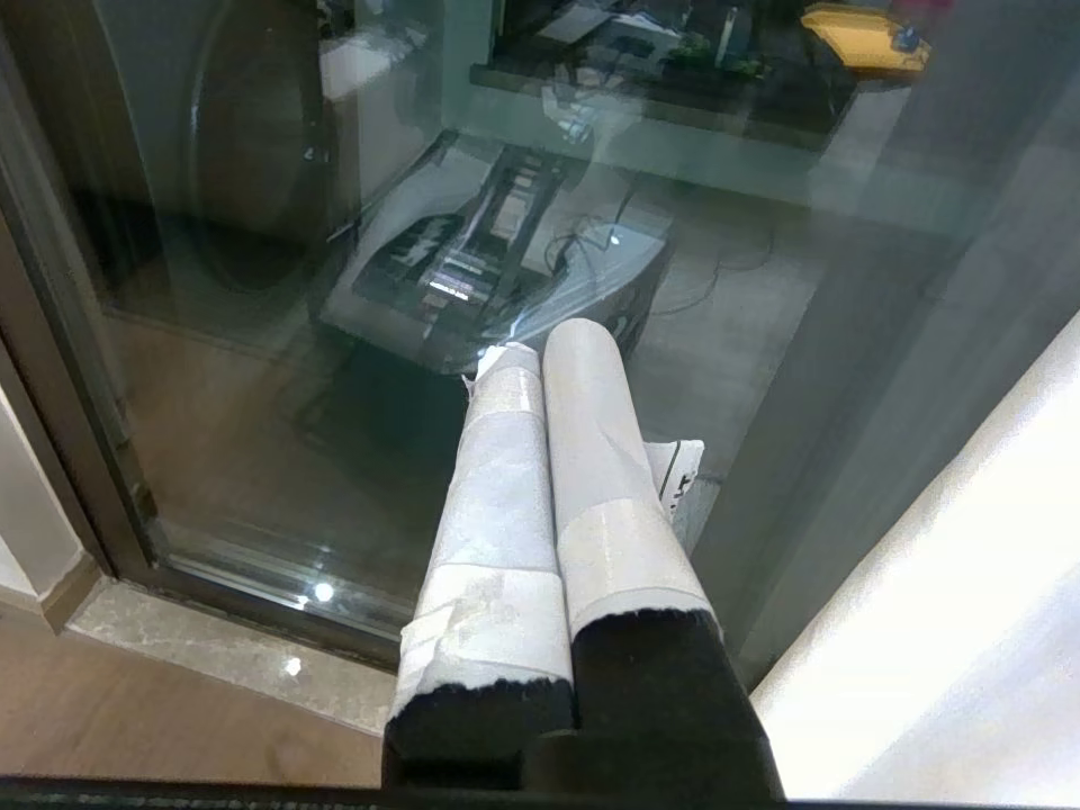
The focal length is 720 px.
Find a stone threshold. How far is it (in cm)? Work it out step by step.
Pixel: (208, 647)
Endpoints: (224, 680), (242, 625)
Size in the image = sqrt((242 - 224)^2 + (680 - 625)^2) = 58 px
Actual size ≈ 7.3 cm
Distance = focal length * actual size / size in the image = 720 * 7.3 / 58 = 90.6 cm
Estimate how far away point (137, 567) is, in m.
1.018
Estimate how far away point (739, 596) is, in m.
0.716
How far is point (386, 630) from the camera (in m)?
0.952
